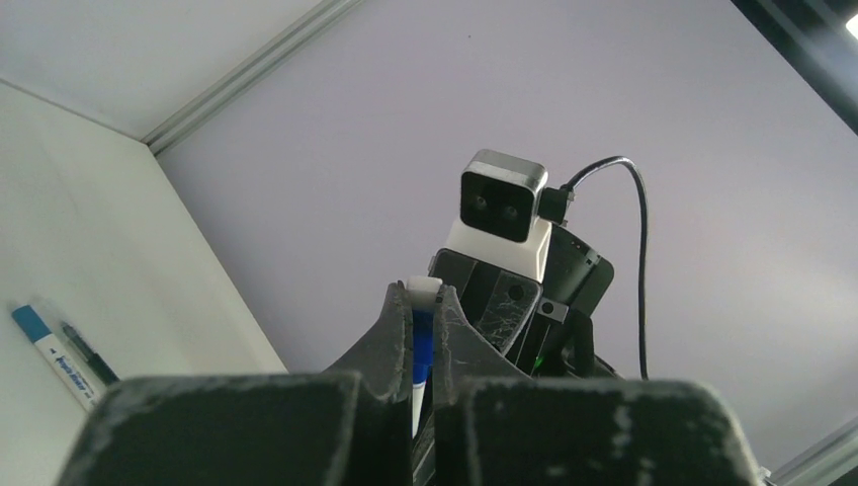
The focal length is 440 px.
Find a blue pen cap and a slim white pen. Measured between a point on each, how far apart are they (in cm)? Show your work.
Blue pen cap: pixel (25, 316), depth ≈ 34.0 cm
Slim white pen: pixel (55, 353), depth ≈ 34.2 cm
Difference in the image plane ≈ 3.7 cm
Depth difference = 34.2 - 34.0 = 0.2 cm
Distance = sqrt(difference in the image plane^2 + depth difference^2) = sqrt(3.7^2 + 0.2^2) = 3.7 cm
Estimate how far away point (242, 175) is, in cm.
77.4
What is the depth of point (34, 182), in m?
0.447
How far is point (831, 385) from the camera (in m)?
0.633
